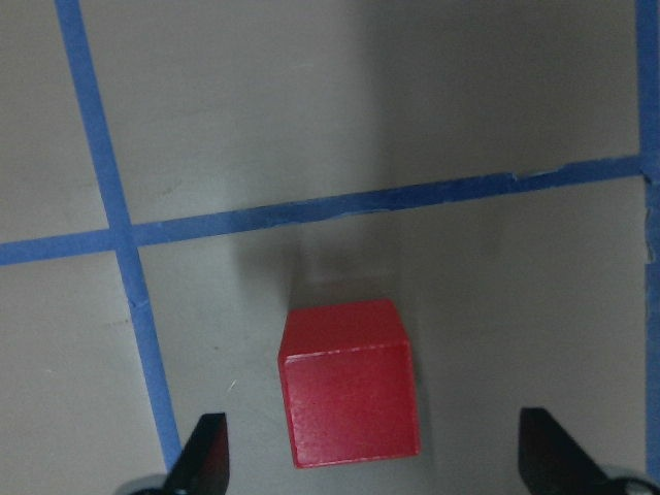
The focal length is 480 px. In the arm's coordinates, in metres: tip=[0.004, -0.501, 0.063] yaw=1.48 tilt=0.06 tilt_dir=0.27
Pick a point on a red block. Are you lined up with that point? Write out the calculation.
Red block: pixel (351, 387)
Going straight down, the gripper lands at: (365, 394)
Error right in the picture: about -0.005 m
Error up in the picture: about 0.003 m
Picture right, in the arm's axes = (cos(yaw), sin(yaw)) = (cos(1.48), sin(1.48)) = (0.091, 0.996)
Picture up, in the arm's axes = (-sin(yaw), cos(yaw)) = (-0.996, 0.091)
Move = error right * picture right + error up * picture up = -0.005 * (0.091, 0.996) + 0.003 * (-0.996, 0.091) = (-0.003, -0.005) m
Goal = tip + move = (0.004, -0.501) + (-0.003, -0.005) = (0.001, -0.506) m
Distance to move = sqrt((-0.003)^2 + (-0.005)^2) = 0.006 m
Lined up (within 0.02 m)? 0.006 < 0.02, so yes
